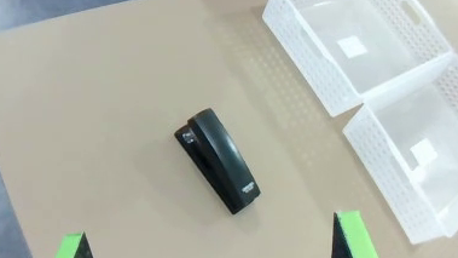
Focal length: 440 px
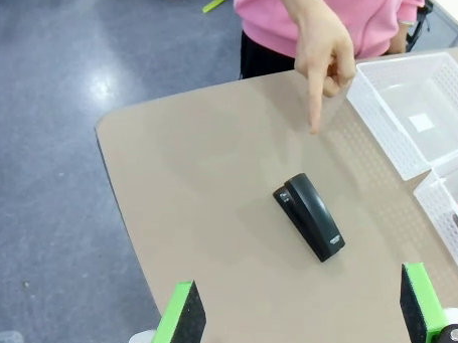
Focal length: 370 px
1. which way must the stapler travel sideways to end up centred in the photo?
Left
